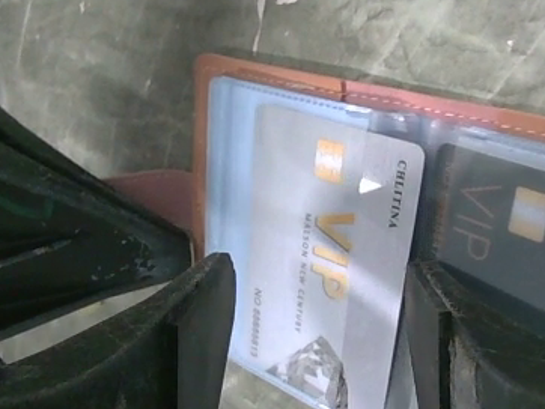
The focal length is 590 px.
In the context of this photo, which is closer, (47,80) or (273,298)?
(273,298)

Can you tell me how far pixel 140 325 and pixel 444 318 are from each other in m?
0.050

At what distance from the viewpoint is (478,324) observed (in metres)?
0.092

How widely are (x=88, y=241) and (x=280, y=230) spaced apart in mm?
60

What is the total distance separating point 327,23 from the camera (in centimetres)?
16.0

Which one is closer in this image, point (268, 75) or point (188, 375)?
point (188, 375)

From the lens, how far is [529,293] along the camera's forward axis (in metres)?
0.129

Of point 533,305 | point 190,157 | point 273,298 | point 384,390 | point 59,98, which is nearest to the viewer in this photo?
point 533,305

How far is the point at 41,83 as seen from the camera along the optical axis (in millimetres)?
271

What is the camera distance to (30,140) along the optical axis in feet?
0.612

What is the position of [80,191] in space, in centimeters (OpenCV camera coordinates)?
(-5.6, -0.4, 18.3)

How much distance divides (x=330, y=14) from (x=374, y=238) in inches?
2.43

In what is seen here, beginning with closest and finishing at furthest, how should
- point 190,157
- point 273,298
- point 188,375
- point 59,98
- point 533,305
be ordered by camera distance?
point 188,375 < point 533,305 < point 273,298 < point 190,157 < point 59,98

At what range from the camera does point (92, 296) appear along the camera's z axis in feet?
0.643

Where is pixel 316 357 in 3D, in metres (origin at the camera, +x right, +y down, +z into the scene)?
(0.014, 0.046, 0.180)

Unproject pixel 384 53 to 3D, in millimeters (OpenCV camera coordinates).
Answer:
(29, -39, 150)

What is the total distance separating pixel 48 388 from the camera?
0.070m

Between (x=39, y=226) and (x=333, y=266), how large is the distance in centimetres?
8.7

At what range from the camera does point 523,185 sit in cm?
12.6

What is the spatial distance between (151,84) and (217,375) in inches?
4.86

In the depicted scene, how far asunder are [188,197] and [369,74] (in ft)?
0.280

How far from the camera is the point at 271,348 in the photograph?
192 mm

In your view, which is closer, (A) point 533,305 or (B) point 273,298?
(A) point 533,305
